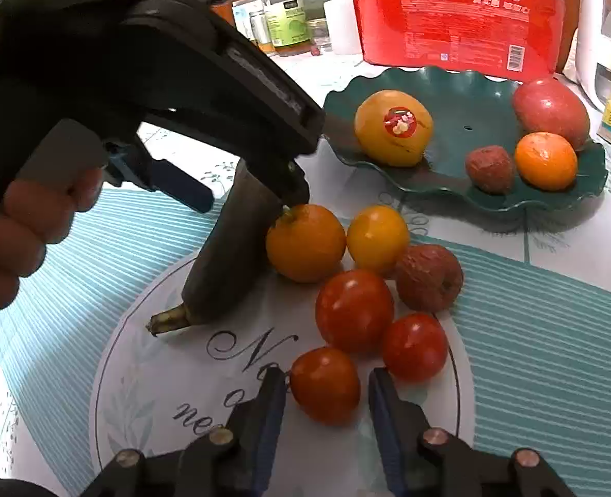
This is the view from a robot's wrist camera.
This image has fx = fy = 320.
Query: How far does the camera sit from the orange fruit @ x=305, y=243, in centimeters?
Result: approx. 14.5 centimeters
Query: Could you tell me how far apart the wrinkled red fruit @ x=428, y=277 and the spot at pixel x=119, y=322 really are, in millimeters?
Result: approx. 185 millimeters
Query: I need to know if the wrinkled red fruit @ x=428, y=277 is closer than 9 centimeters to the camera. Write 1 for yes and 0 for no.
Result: 0
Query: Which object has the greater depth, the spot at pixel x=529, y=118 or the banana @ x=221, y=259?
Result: the spot at pixel x=529, y=118
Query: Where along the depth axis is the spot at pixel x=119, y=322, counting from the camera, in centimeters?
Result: approx. 17.8 centimeters
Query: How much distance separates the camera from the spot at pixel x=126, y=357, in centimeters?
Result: approx. 15.9 centimeters
